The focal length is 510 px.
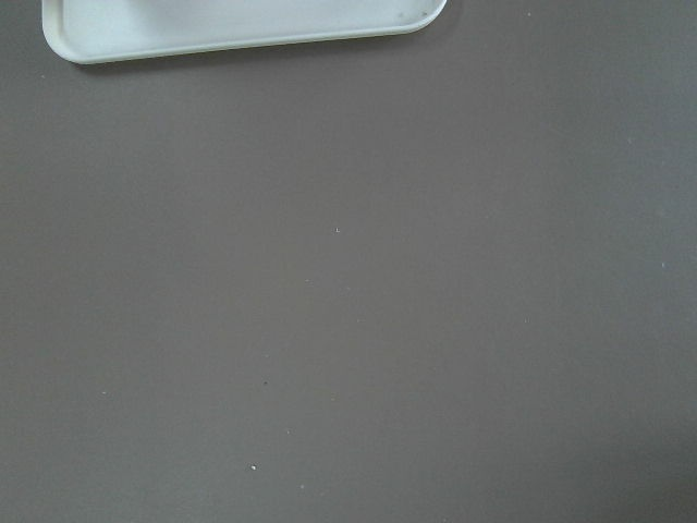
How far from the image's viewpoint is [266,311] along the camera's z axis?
369 mm

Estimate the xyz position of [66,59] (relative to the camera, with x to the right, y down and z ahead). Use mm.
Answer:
(-216, -157, 386)

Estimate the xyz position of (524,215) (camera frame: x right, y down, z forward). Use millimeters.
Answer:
(122, -34, 352)

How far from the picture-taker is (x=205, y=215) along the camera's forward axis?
0.38 m

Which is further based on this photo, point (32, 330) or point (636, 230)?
point (32, 330)

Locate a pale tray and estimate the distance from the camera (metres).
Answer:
(240, 28), 0.374 metres

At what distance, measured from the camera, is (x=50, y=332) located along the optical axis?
1.265ft

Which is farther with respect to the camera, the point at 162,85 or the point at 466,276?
the point at 162,85

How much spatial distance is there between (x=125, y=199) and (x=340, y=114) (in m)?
0.17

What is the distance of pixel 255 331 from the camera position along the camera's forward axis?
14.53 inches

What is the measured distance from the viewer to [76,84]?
1.285 feet

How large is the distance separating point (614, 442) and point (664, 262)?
12.7 cm

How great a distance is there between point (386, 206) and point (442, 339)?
102mm

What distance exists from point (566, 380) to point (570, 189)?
131 mm

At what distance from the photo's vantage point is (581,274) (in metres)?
0.35

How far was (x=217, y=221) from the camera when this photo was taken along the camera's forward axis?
1.232 feet

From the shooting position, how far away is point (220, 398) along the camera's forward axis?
0.37 metres
